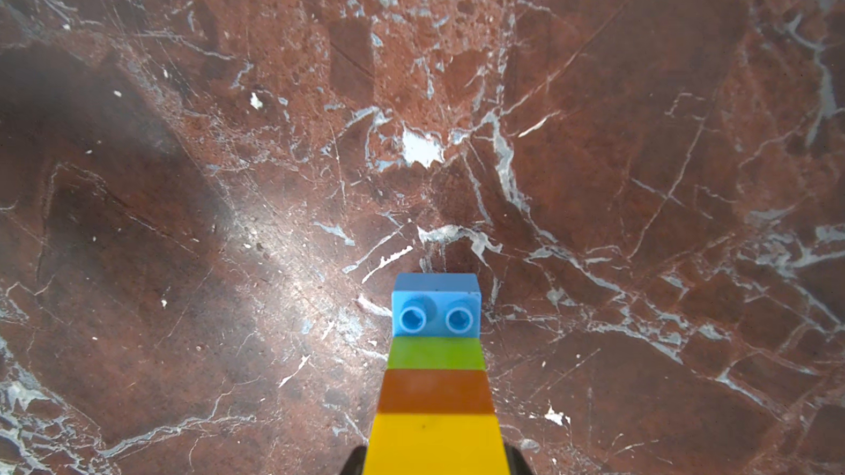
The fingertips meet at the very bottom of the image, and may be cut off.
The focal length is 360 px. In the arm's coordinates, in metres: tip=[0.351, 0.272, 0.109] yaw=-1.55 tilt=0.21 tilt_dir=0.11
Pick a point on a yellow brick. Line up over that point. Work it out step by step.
Yellow brick: at (435, 470)
Where the gripper would land: (434, 462)
Error right in the image ≈ 0.000 m
Error up in the image ≈ 0.011 m (measured parallel to the ground, though from here the point appears below the landing spot)
Image right, in the arm's axes = (cos(yaw), sin(yaw)) = (cos(-1.55), sin(-1.55)) = (0.021, -1.000)
Image up, in the arm's axes = (-sin(yaw), cos(yaw)) = (1.000, 0.021)
Move = error right × image right + error up × image up = 0.000 × (0.021, -1.000) + 0.011 × (1.000, 0.021) = (0.011, 0.000) m
Goal = tip + move = (0.351, 0.272) + (0.011, 0.000) = (0.362, 0.272) m
Length of the move = √(0.011² + 0.000²) = 0.011 m
Lined up to begin with (within 0.02 m)? 0.011 < 0.02, so yes
